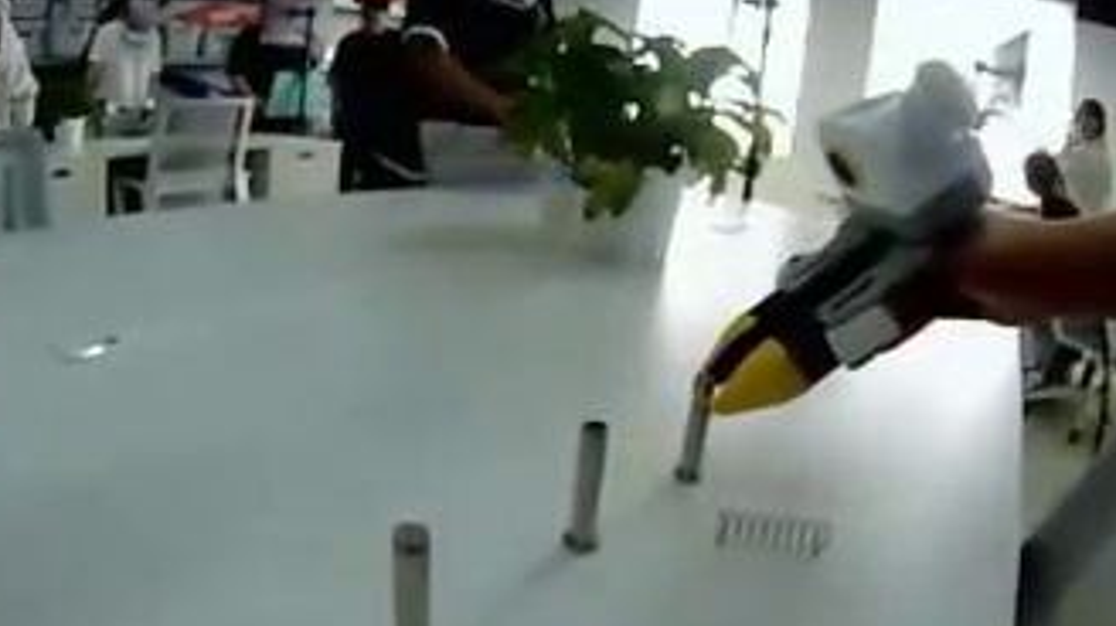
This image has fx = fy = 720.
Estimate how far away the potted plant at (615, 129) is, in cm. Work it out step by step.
True span ≈ 23.8 cm
Opposite edges: (565, 176), (702, 49)
Span in pixels = √((702 − 565)² + (176 − 49)²) = 187 px
Depth = focal length × true span / span in pixels = 720 × 23.8 / 187 = 91.6 cm
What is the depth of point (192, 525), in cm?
26.8
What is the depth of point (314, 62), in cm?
347.0
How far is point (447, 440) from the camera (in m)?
0.394
